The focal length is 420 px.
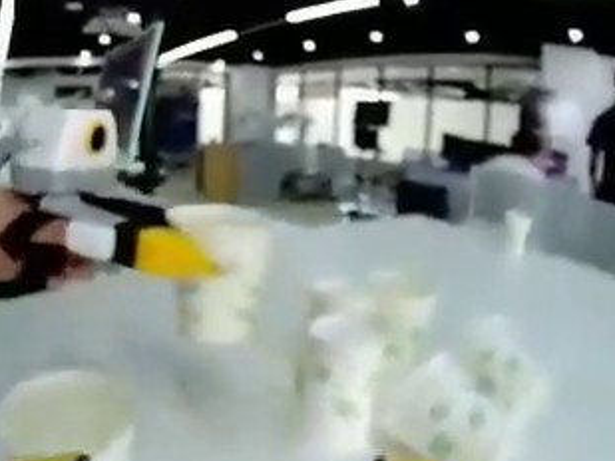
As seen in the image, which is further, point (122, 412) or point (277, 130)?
point (277, 130)

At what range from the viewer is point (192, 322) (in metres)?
0.266

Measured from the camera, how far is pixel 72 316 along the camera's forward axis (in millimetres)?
420

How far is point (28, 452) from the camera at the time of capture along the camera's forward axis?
131mm

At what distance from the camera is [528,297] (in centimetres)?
63.9

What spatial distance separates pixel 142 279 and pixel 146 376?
0.255m

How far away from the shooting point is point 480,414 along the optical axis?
0.233 m

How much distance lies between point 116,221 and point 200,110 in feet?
18.417

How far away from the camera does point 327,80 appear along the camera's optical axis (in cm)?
562.2

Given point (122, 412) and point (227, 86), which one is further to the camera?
point (227, 86)

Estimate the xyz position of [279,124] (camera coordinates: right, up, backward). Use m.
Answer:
(-0.346, 1.459, -5.651)

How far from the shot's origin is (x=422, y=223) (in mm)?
1184

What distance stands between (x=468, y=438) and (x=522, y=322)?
364mm

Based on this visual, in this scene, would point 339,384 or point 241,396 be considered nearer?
point 339,384

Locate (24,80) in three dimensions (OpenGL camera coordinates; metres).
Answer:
(-3.673, 2.183, -4.516)

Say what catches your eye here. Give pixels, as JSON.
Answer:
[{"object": "single cup", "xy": [62, 438]}]

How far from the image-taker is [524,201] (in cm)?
209.6

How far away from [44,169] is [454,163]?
497.0 centimetres
